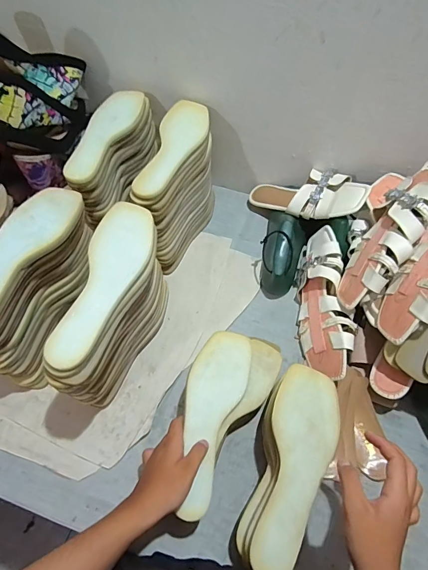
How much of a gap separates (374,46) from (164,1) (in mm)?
307

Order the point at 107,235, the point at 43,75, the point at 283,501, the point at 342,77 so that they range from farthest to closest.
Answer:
the point at 43,75 > the point at 342,77 > the point at 107,235 > the point at 283,501

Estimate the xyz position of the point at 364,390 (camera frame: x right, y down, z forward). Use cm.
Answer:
(23.5, 16.6, 57.3)

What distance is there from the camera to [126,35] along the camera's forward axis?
60.3 centimetres

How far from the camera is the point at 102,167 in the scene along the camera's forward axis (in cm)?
61.5

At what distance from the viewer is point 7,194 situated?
26.78 inches

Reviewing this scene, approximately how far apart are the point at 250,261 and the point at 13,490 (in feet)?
1.748

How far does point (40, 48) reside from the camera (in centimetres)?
66.5

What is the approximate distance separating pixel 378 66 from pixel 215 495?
65.6 cm

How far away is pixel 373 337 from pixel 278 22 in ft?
1.603

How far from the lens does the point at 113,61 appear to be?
0.656 m

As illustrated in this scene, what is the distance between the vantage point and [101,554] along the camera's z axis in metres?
0.366

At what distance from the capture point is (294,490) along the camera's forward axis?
0.432 m

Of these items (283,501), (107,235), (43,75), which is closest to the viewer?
(283,501)

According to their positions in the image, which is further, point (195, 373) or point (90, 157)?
point (90, 157)

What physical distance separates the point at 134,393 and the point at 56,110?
509 mm

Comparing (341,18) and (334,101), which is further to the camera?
(334,101)

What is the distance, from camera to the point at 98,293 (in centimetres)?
45.1

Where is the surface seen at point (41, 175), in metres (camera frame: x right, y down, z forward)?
(-0.304, -0.194, 0.647)

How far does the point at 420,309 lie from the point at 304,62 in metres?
0.398

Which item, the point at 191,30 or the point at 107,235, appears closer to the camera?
the point at 107,235

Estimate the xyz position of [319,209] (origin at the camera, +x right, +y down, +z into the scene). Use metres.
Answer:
(0.190, -0.137, 0.664)

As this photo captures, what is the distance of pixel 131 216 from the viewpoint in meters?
0.494
